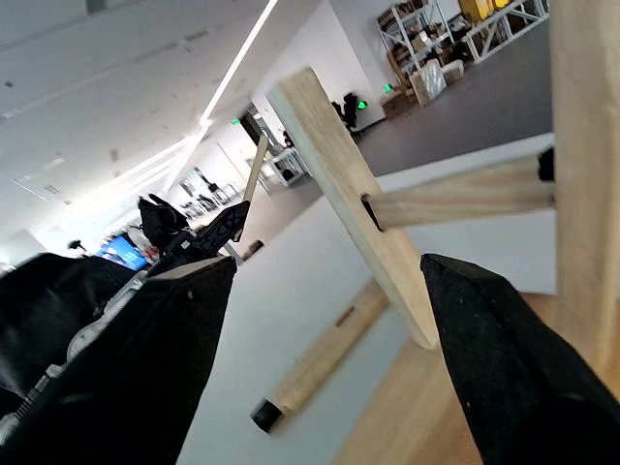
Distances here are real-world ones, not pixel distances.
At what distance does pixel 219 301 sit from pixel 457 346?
6.9 centimetres

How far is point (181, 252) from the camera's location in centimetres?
32.9

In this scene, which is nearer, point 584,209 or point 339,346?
point 584,209

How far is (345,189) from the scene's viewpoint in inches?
7.68

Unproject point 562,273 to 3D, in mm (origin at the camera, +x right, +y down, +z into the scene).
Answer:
(105, 11, 126)

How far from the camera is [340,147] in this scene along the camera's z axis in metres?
0.197

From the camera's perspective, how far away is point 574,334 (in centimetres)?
13.7

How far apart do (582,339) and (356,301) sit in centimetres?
21.7

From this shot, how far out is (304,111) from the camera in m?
0.189

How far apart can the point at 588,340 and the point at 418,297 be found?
96 mm

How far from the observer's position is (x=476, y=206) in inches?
5.73

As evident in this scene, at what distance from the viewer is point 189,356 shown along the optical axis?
0.071 m

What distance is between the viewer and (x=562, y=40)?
8.6cm

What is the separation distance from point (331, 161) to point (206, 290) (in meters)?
0.136

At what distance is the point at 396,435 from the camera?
19.3cm

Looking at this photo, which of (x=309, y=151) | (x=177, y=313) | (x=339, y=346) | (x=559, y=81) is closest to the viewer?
(x=177, y=313)

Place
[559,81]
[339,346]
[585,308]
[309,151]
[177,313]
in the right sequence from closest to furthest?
[177,313]
[559,81]
[585,308]
[309,151]
[339,346]

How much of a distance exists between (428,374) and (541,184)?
0.149 meters

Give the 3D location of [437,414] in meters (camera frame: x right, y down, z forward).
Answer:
(0.077, 0.106, 0.188)

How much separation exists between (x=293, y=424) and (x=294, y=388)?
0.101 ft

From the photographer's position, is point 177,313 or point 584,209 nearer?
point 177,313

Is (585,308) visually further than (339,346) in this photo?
No

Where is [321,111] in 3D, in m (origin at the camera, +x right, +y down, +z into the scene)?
(0.003, -0.089, 0.194)
